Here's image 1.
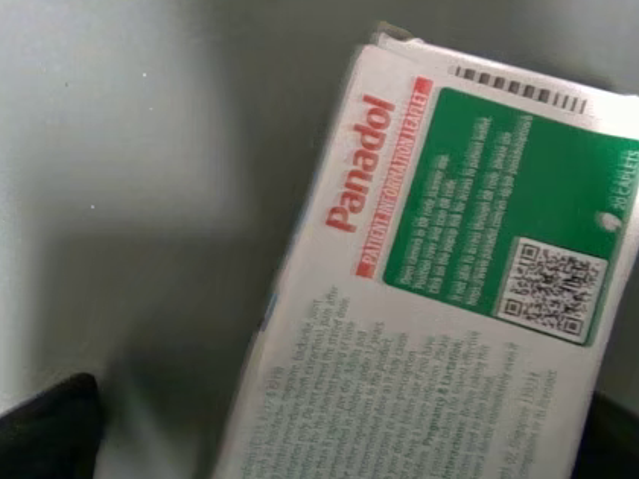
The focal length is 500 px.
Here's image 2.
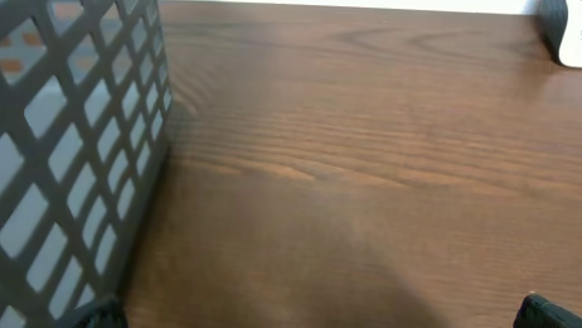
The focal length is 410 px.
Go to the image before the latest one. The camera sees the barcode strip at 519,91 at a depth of 3 inches.
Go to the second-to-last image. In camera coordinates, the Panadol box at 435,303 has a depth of 3 inches.
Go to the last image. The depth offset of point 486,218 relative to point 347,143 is -3 inches.
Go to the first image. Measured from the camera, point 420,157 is 3 inches away.
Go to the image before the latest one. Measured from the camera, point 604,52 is 4 inches away.
